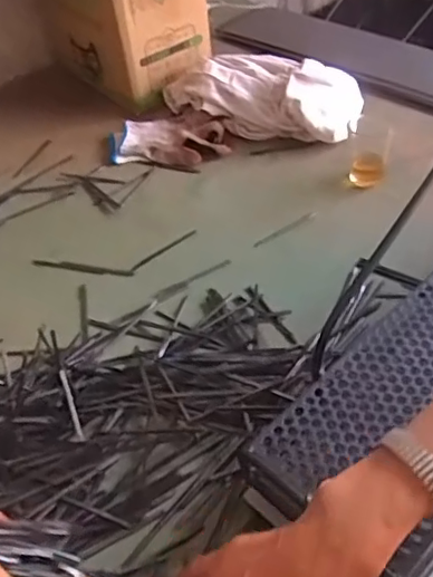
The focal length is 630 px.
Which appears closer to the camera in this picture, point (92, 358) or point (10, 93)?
point (92, 358)

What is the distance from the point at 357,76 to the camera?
0.990 metres

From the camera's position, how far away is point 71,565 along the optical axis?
1.448 feet

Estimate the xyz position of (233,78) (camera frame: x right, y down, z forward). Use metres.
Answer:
(0.026, -0.314, 0.920)

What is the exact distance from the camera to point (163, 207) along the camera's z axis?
842 mm

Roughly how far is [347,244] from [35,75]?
662 mm

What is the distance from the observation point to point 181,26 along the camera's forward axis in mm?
975

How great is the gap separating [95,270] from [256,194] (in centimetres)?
24.5

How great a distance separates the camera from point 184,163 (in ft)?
2.925

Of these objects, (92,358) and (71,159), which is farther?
(71,159)

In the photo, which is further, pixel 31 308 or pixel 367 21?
pixel 367 21

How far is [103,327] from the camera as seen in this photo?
0.689 meters

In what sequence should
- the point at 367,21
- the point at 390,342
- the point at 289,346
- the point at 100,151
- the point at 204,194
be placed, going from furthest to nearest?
1. the point at 367,21
2. the point at 100,151
3. the point at 204,194
4. the point at 289,346
5. the point at 390,342

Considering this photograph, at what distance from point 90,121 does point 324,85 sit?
0.380m

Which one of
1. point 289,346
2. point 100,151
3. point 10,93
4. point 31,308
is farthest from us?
point 10,93

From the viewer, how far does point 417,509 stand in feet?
1.151

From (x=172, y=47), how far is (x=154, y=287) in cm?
46.5

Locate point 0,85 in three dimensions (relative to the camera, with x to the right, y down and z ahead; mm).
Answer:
(-371, -351, 1081)

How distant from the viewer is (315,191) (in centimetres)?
84.7

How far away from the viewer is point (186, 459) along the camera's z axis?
1.839ft

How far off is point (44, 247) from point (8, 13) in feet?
1.576

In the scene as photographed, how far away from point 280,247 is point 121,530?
36.2 cm

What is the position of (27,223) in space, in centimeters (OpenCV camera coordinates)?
(-24.2, -8.4, 81.3)
